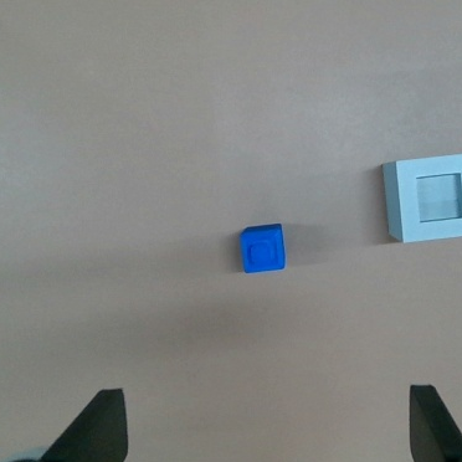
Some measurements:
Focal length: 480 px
left/right distance from the fingertips to the blue block near <262, 244>
Reply in plain English.
About 1.4 inches left, I think.
how much further forward from the gripper tips to the blue block near <262, 244>
Reply in plain English.
14.5 inches from the fingertips.
